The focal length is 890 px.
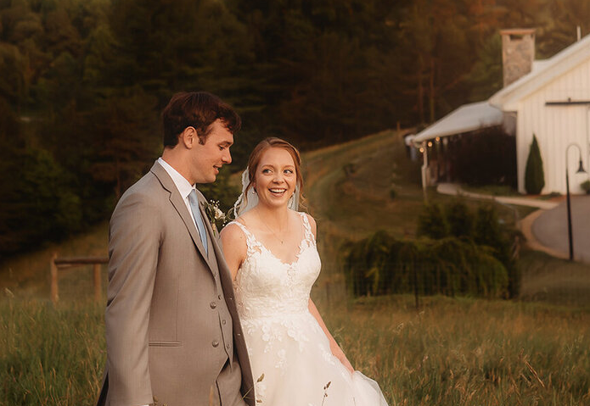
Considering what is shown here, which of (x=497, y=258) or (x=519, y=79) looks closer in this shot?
(x=497, y=258)

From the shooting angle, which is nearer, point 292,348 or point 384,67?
point 292,348

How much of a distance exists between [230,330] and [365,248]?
17881 mm

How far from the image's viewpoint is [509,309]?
625 inches

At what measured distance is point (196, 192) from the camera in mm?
3241

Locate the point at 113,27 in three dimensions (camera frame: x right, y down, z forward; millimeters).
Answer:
(-12917, -12498, 61838)

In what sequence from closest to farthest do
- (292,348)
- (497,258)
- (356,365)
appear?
(292,348)
(356,365)
(497,258)

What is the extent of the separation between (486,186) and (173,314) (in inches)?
1342

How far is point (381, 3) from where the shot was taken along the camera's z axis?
7333cm

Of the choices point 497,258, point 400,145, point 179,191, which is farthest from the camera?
point 400,145

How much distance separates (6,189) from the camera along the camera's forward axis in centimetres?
4766

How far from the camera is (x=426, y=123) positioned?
57.4 metres

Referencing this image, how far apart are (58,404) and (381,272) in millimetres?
15612

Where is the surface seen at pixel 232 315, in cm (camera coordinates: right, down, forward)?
(-23, 40, 324)

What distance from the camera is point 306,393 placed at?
363 centimetres

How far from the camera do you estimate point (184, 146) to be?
3063 mm

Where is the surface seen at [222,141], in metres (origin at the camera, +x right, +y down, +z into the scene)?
(-0.26, -0.22, 3.12)

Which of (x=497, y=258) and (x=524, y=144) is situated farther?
(x=524, y=144)

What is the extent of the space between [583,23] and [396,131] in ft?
107

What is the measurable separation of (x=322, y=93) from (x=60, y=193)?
18405 millimetres

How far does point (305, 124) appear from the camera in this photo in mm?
57838

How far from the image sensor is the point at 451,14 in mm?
72991

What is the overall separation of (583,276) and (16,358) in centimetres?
2082
